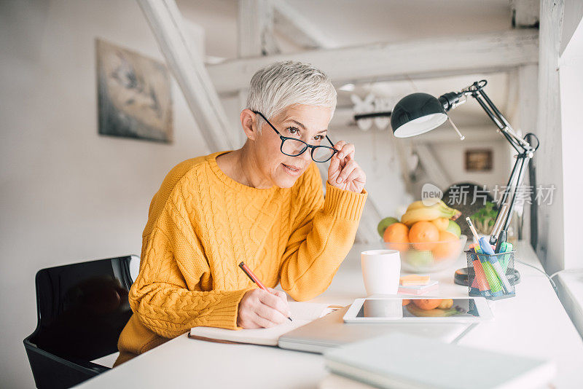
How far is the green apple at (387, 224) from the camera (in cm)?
157.0
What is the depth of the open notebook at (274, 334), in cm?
83.8
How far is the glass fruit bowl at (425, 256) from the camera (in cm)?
136.0
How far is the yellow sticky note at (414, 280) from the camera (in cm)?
122.6
